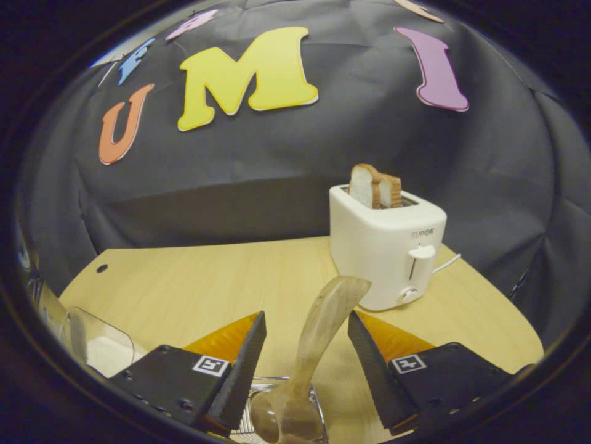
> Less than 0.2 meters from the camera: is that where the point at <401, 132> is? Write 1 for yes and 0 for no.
0
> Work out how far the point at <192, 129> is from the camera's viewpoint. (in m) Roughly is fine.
Maybe 0.42 meters.
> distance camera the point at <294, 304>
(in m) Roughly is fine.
I'd say 0.29 meters.
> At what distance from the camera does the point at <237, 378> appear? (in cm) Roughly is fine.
It's 6 centimeters away.
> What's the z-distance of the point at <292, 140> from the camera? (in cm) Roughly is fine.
The depth is 40 centimeters.
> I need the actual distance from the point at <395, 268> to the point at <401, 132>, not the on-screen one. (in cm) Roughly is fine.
They're about 33 centimeters apart.
